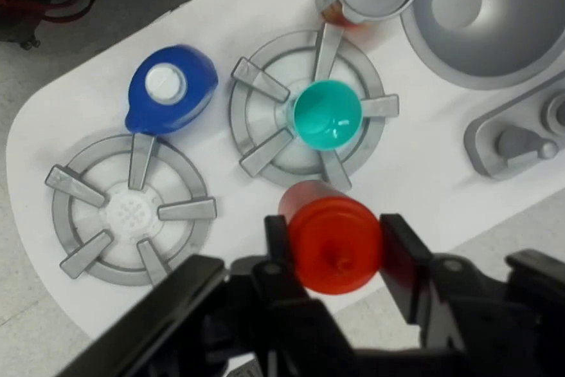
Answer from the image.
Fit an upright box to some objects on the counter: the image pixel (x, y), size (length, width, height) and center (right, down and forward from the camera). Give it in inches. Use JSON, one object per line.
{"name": "blue bottle", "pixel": [170, 89], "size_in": [2.5, 1.9, 5.0], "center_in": [-2.9, -2.6, 12.9]}

